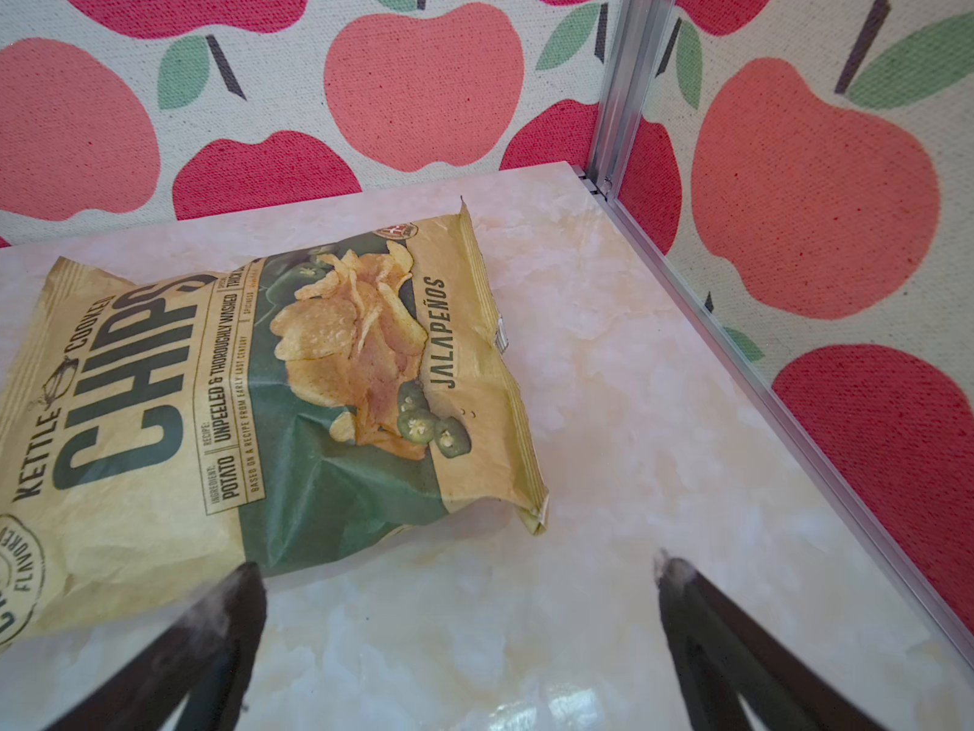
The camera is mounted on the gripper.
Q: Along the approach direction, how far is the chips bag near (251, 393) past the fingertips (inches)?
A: 3.5
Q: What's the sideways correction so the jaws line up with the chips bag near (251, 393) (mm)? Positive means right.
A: -90
